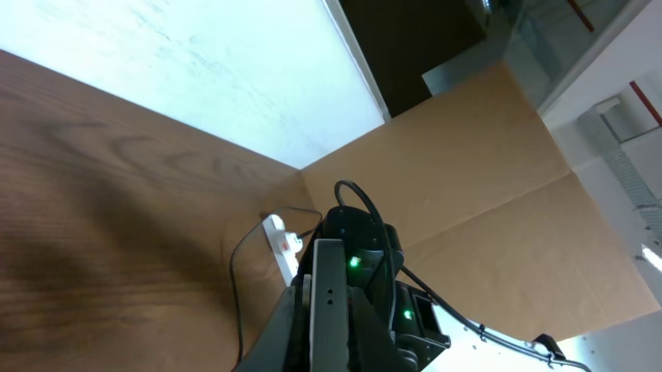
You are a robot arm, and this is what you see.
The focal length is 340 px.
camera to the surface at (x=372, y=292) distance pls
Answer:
approximately 28.4 cm
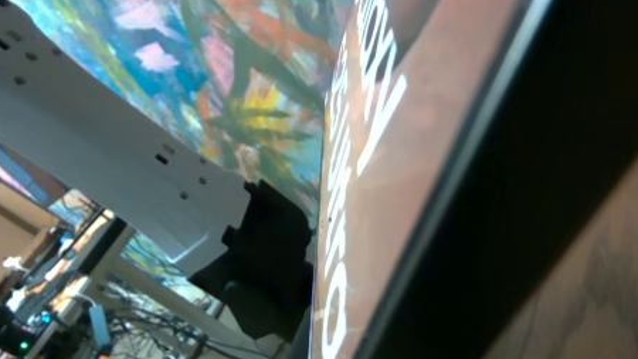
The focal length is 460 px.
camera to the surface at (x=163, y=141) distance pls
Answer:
approximately 31.1 cm
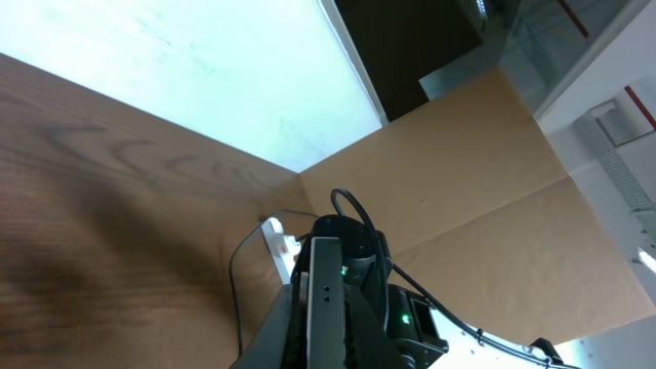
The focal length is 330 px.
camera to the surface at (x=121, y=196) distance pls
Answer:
approximately 46.2 cm
